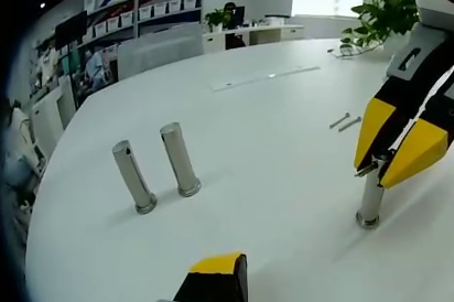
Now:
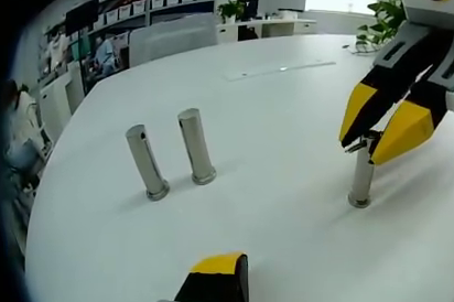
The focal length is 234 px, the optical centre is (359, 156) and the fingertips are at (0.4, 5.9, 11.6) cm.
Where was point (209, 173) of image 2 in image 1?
[193, 184]
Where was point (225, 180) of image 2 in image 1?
[211, 191]
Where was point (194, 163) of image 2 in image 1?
[179, 176]
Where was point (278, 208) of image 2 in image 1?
[266, 217]
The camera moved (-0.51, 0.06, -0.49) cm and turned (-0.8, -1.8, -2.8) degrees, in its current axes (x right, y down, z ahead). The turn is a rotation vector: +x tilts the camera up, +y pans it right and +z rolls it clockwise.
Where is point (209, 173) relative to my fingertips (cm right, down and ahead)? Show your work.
Same point in image 1: (193, 184)
Lens distortion: too large to triangulate
Estimated depth: about 17.9 cm
Right of the camera: about -13.6 cm
Down from the camera: about 1.5 cm
Offset = (right, down, depth) - fingertips = (-13.6, 1.5, 17.9) - (0.4, 5.9, 11.6) = (-14.0, -4.4, 6.3) cm
Between the fingers? no
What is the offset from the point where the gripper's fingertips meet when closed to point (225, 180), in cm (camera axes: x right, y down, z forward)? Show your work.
Same point in image 1: (211, 191)
Lens distortion: too large to triangulate
Estimated depth: about 18.5 cm
Right of the camera: about -12.1 cm
Down from the camera: about 2.2 cm
Offset = (right, down, depth) - fingertips = (-12.1, 2.2, 18.5) - (0.4, 5.9, 11.6) = (-12.5, -3.7, 6.9) cm
Between the fingers? no
